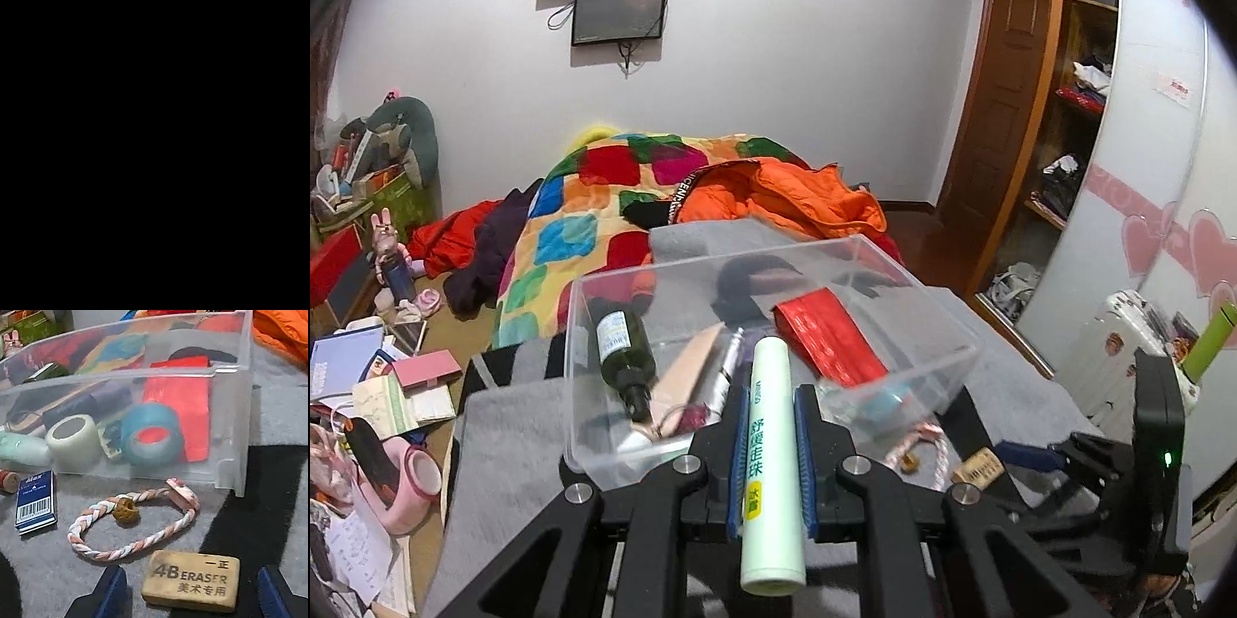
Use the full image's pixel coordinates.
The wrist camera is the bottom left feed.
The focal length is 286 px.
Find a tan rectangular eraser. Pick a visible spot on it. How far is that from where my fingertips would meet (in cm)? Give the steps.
Where the fingertips would meet: at (191, 579), depth ~ 12.9 cm
Tan rectangular eraser: at (191, 580), depth ~ 11.8 cm
Ahead = object depth - fingertip depth = 11.8 - 12.9 = -1.1 cm
Right of the fingertips ~ 0.0 cm
Down from the fingertips ~ -0.3 cm
Distance = sqrt(ahead**2 + right**2 + down**2) = sqrt((-1.1)**2 + 0.0**2 + (-0.3)**2) = 1.1 cm
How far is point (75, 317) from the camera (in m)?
1.582
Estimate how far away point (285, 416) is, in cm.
20.7
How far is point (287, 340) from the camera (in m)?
0.400
